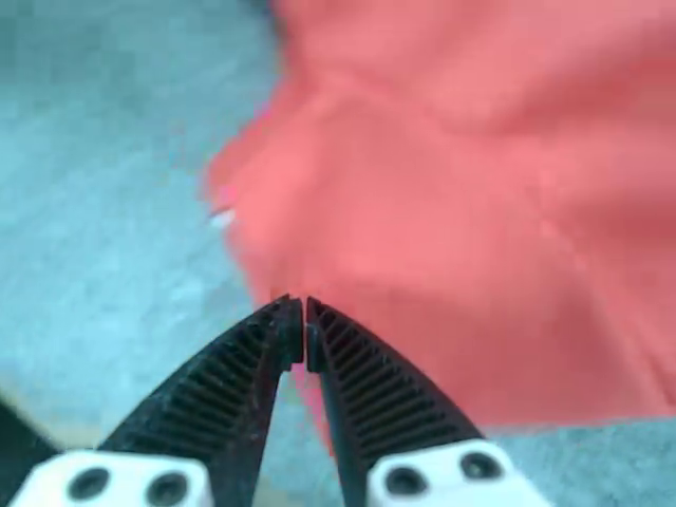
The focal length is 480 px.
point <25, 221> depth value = 13.8 cm
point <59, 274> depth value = 14.5 cm
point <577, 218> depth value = 13.5 cm
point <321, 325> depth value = 12.0 cm
